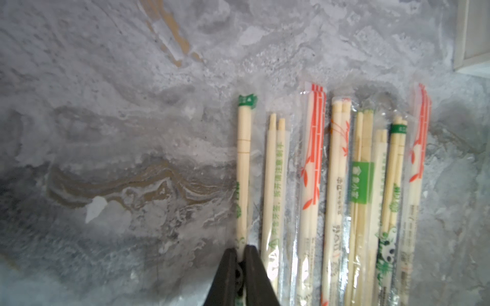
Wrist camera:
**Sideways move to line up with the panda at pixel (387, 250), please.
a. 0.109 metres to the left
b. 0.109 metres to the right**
b

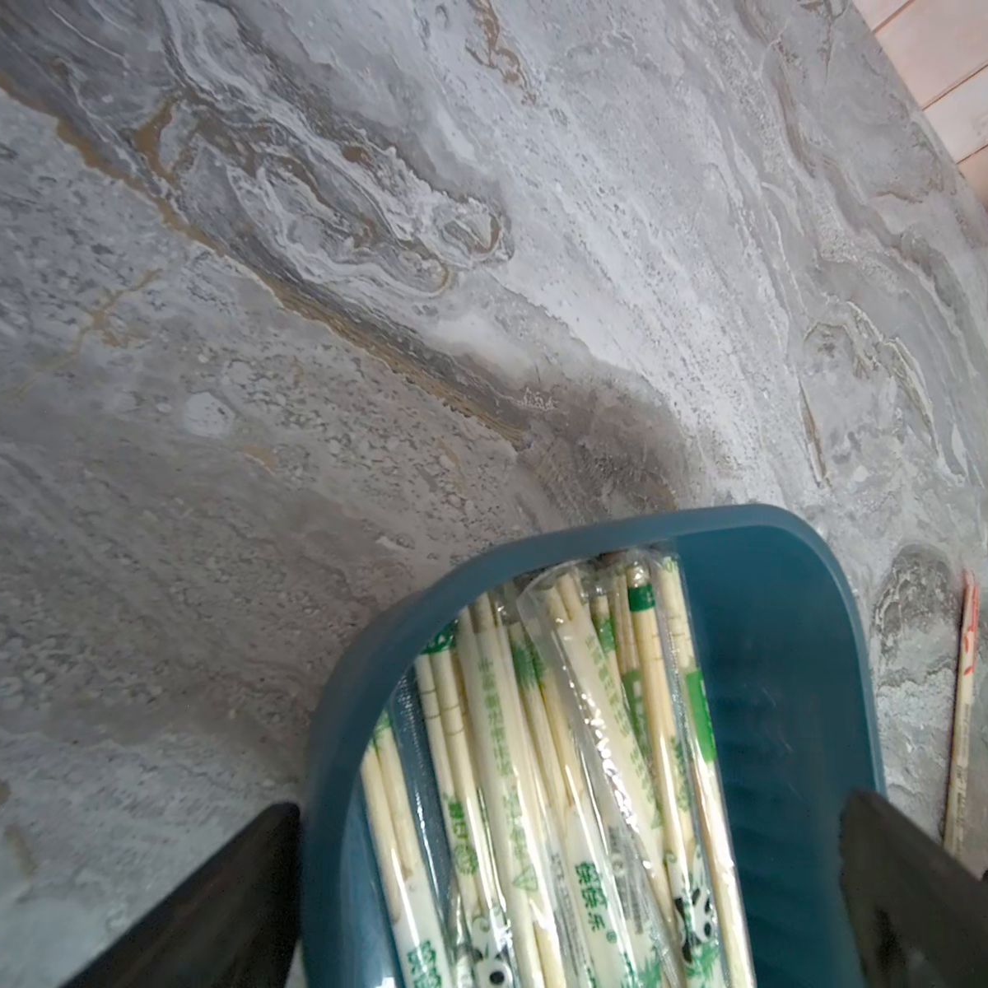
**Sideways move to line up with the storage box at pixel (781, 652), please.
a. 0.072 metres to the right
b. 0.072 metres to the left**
a

